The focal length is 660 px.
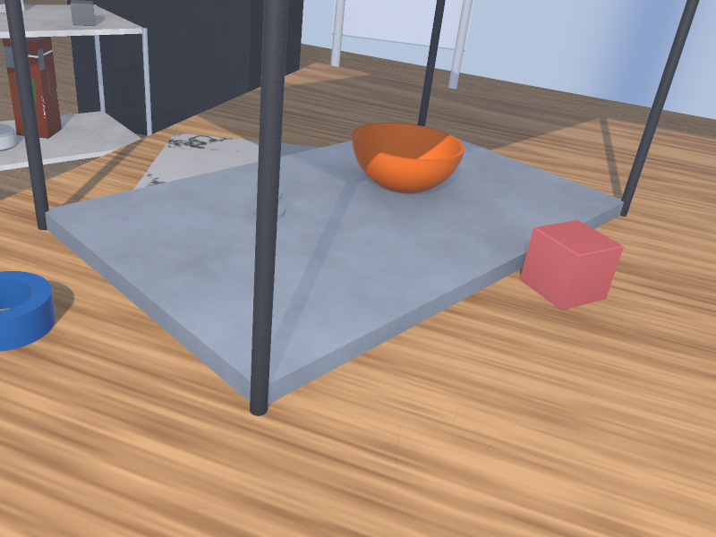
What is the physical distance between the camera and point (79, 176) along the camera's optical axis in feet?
1.77

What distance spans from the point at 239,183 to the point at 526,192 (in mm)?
249

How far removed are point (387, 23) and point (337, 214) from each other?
1.68 meters

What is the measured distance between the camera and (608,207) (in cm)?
56.9

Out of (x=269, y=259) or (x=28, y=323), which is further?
(x=28, y=323)

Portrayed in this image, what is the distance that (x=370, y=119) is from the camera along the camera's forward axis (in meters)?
0.77

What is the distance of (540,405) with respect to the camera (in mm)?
347

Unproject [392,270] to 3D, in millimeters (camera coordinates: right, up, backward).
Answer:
(23, -1, -430)

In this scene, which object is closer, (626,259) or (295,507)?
(295,507)

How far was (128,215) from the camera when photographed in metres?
0.46

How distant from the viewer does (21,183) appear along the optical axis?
7.901 feet

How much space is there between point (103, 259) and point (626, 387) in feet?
1.04

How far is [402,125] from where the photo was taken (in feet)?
1.92

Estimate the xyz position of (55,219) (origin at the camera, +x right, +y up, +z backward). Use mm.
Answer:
(-204, 33, -441)

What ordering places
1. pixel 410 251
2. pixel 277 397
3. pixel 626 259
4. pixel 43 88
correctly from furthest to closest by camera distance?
pixel 43 88
pixel 626 259
pixel 410 251
pixel 277 397

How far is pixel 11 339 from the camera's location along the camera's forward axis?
338mm

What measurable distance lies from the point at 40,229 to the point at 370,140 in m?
0.28
